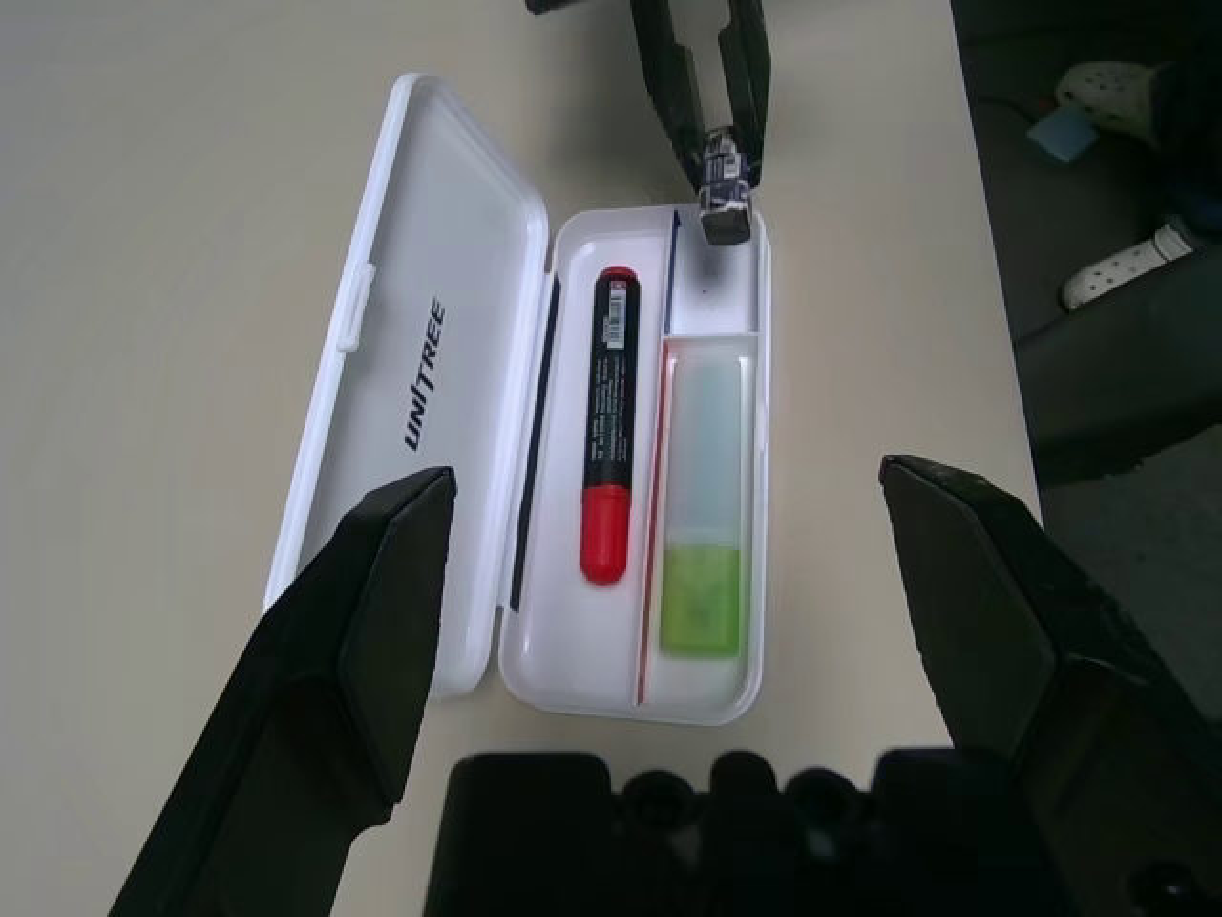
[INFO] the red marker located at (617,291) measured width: 17 mm
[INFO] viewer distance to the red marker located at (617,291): 295 mm
